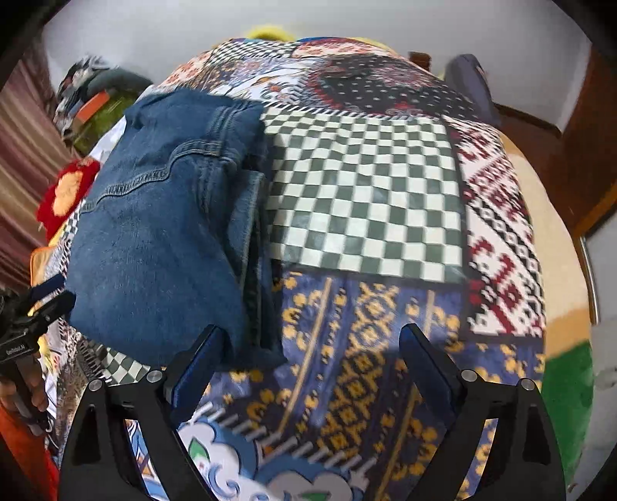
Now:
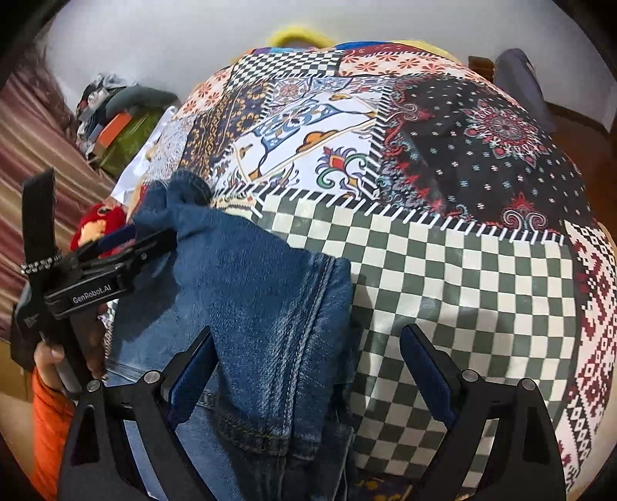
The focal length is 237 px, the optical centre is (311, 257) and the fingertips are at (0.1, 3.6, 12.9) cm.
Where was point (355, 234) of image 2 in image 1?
[280, 117]
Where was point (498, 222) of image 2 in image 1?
[381, 113]
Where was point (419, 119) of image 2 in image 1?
[336, 72]
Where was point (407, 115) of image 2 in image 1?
[328, 70]
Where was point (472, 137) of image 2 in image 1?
[372, 79]
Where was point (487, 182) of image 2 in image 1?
[377, 97]
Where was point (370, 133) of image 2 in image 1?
[300, 76]
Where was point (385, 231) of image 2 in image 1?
[300, 116]
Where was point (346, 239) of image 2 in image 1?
[274, 118]
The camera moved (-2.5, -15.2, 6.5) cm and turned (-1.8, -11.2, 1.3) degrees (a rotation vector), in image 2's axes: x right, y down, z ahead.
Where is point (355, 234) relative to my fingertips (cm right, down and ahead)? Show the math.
Same point in image 1: (280, 117)
Lens distortion: too large to triangulate
Estimated depth ≈ 17.0 cm
Right of the camera = (x − centre x) × depth ÷ focal length = (355 − 311) × 17.0 ÷ 237 = 3.2 cm
Down from the camera = (y − centre y) × depth ÷ focal length = (234 − 257) × 17.0 ÷ 237 = -1.6 cm
From the fingertips = (right, down, depth) − fingertips = (3.2, -1.6, 17.0) − (0.1, 3.6, 12.9) = (3.1, -5.2, 4.1) cm
Is that point where the fingertips would close? no
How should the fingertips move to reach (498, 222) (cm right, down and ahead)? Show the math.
Same point in image 1: (381, 113)
Lens distortion: too large to triangulate
Estimated depth ≈ 14.0 cm
Right of the camera ≈ 14.5 cm
Down from the camera ≈ -2.7 cm
From the fingertips = (right, down, depth) − fingertips = (14.5, -2.7, 14.0) − (0.1, 3.6, 12.9) = (14.4, -6.3, 1.1) cm
Is that point where the fingertips would close? no
